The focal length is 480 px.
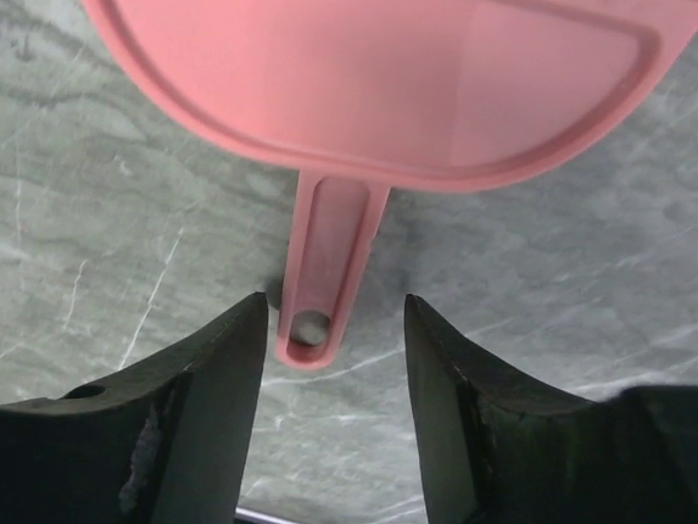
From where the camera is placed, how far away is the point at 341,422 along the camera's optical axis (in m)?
0.207

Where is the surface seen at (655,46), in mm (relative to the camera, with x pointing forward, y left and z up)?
(97, -64, 45)

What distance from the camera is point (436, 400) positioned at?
8.9 centimetres

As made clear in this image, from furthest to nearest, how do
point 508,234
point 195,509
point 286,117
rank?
point 508,234, point 286,117, point 195,509

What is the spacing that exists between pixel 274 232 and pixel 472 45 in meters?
0.071

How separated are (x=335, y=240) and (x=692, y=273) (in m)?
0.112

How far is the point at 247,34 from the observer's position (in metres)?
0.099

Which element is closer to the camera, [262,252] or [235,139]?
[235,139]

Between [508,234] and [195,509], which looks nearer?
[195,509]

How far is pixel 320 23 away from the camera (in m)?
0.097

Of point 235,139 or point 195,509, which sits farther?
point 235,139

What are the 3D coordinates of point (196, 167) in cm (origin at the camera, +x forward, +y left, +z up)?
(12.4, 4.0, 2.5)

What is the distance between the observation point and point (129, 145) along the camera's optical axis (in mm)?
120

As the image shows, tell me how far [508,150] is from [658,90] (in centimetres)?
3.6

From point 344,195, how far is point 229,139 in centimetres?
3.3

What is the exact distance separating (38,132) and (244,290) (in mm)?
71

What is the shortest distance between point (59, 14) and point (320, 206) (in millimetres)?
72

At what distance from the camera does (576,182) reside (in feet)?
0.412

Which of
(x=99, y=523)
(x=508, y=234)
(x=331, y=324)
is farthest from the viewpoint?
(x=331, y=324)

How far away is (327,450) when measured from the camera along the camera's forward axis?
0.735 ft

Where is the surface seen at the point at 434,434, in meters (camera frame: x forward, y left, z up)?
(0.092, -0.016, -0.033)

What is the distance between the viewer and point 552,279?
0.150 m

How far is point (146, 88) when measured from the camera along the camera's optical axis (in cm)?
10.4
